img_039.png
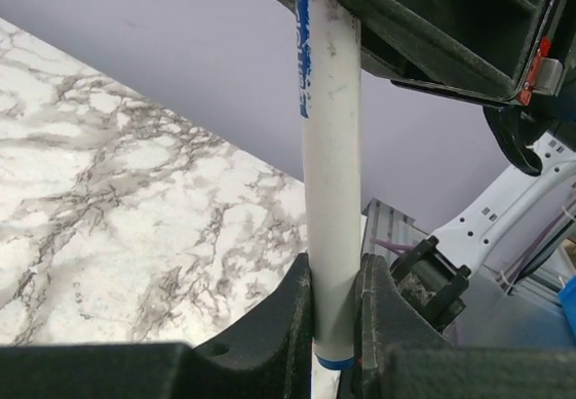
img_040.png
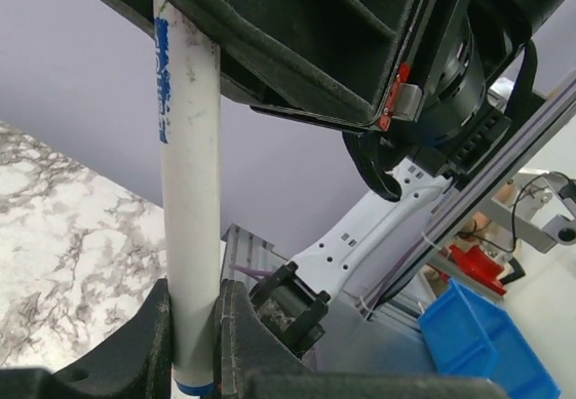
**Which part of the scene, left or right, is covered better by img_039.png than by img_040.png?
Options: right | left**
left

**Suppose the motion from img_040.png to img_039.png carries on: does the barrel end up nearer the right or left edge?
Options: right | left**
right

